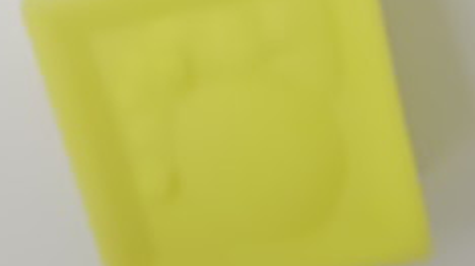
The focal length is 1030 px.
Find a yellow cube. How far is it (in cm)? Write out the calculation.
Location: (220, 82)
Endpoints: (71, 156), (396, 87)
Size in pixels = sqrt((396 - 71)**2 + (156 - 87)**2) = 332 px
Physical size ~ 5.4 cm
Distance = focal length * physical size / size in pixels = 1030 * 5.4 / 332 = 16.8 cm
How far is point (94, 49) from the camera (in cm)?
16.2
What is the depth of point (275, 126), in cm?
16.5
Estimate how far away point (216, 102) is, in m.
0.164
